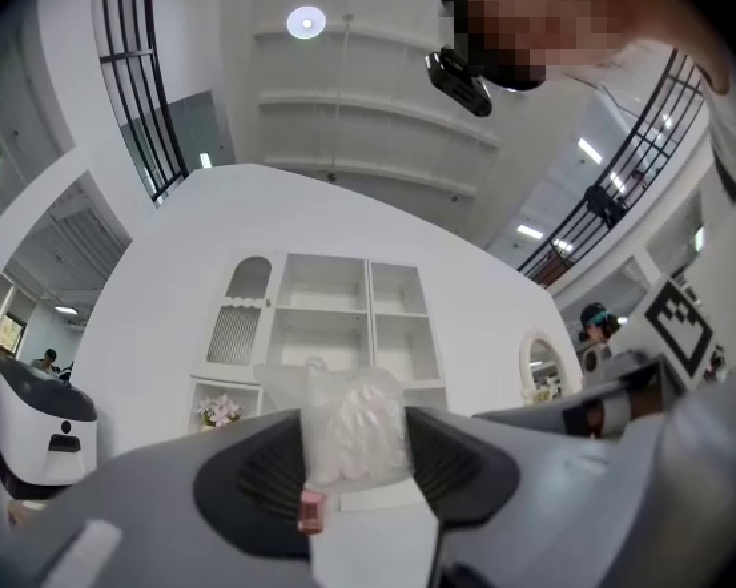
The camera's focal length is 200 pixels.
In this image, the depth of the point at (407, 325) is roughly 1.0 meters.
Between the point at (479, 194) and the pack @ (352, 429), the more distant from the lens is the point at (479, 194).
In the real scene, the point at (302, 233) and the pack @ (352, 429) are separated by 1.5 meters, point to point.
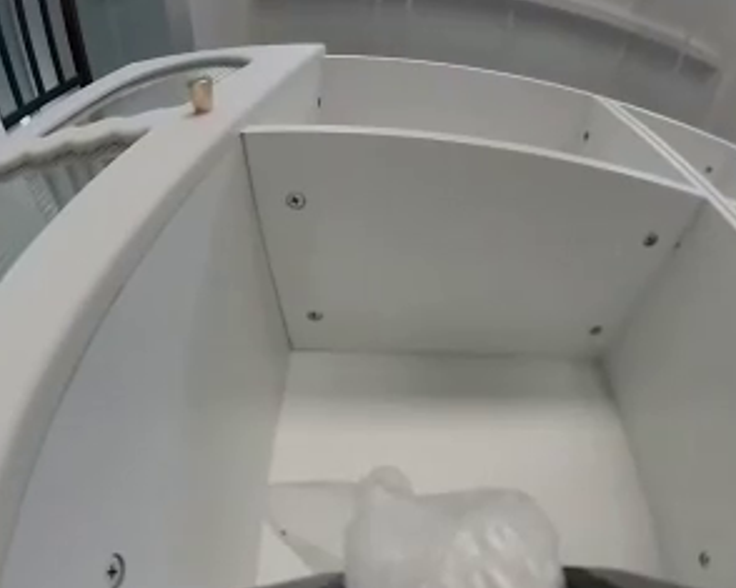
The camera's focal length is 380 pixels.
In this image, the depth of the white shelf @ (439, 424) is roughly 0.4 meters.
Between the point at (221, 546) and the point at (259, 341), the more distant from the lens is the point at (259, 341).
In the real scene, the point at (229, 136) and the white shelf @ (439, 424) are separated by 0.3 meters, point to point.
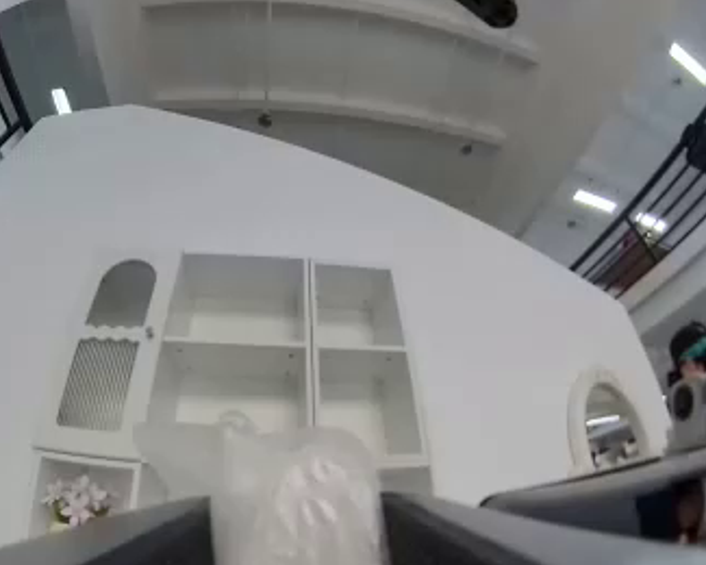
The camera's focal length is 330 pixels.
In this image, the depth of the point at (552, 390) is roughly 1.3 meters.
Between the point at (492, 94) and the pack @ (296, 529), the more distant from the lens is the point at (492, 94).
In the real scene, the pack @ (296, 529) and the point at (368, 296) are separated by 1.1 meters, point to point.
